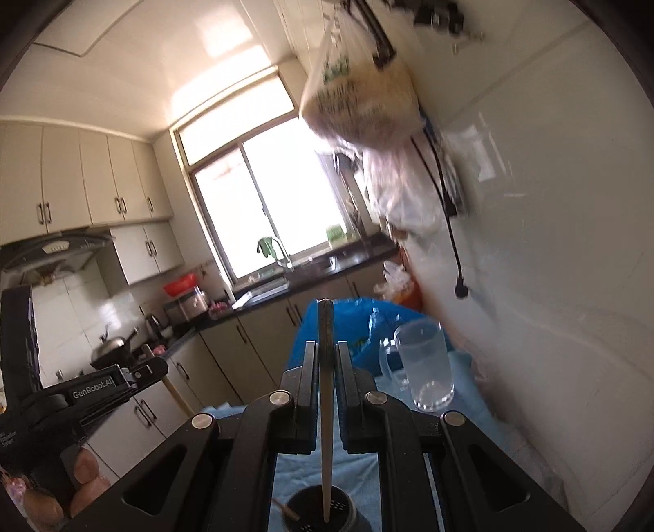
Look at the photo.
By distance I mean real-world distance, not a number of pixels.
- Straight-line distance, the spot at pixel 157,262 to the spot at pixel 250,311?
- around 0.96 m
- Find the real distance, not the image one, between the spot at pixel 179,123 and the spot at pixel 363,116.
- around 2.38 m
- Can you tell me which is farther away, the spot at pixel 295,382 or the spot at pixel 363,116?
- the spot at pixel 363,116
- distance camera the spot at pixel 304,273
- around 1.64 m
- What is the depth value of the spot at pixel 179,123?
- around 1.77 m
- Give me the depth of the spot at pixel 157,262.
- around 1.72 m
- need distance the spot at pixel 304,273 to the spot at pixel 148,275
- around 1.21 m
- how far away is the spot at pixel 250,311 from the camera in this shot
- around 1.54 m
